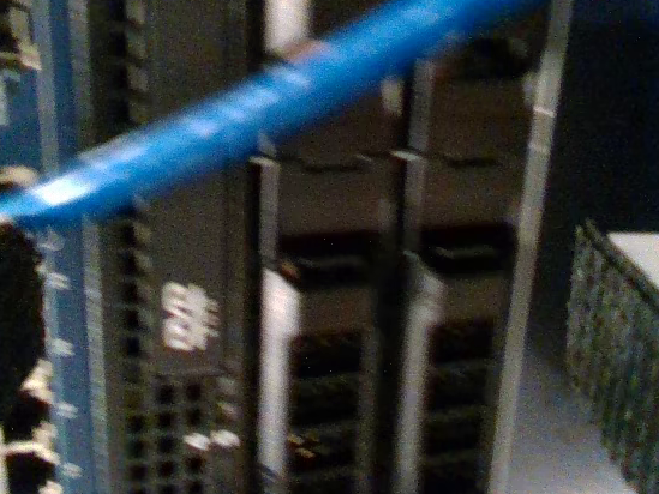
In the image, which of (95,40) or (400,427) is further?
(400,427)

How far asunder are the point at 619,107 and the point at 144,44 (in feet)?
0.32

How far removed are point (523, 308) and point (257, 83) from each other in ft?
0.25

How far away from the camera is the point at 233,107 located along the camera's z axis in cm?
12.2

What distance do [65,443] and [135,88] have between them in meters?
0.07

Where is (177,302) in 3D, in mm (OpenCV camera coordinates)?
(-29, 11, 139)

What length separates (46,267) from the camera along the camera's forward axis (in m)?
0.14

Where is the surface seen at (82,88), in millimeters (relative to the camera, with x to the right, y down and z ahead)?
(-44, -28, 129)

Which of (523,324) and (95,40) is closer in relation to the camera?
(95,40)

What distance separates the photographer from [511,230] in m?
0.15

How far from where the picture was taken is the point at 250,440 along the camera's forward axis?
0.15 meters

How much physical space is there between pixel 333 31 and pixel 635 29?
6.7 centimetres

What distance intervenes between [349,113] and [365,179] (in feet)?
0.04

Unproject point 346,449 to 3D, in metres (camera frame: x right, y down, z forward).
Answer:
(0.004, 0.042, 0.154)

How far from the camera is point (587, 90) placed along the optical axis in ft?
0.49

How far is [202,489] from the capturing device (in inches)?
6.11

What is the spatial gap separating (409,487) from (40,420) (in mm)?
79

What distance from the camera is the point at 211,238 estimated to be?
136mm

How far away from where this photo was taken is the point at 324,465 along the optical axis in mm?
153

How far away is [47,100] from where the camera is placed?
0.13 meters
